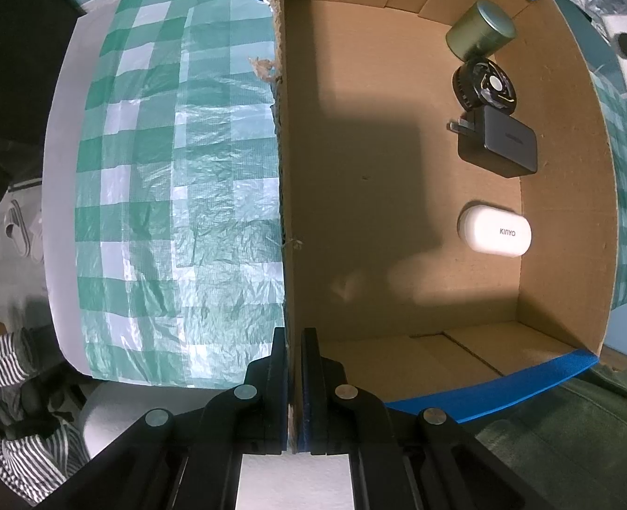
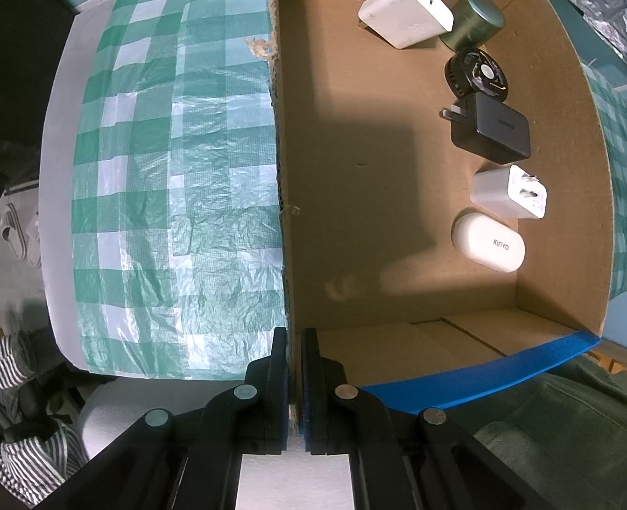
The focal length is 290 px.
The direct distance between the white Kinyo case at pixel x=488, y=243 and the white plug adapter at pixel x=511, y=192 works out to 4 cm.
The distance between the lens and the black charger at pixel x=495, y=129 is 17 cm.
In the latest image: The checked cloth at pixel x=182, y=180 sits 18 cm from the camera.
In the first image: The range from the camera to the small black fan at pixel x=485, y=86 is 17 cm.
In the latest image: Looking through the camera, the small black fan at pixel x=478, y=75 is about 17 cm away.
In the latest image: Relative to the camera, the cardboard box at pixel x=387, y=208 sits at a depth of 20 cm.
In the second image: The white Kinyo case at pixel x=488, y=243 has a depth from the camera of 19 cm.
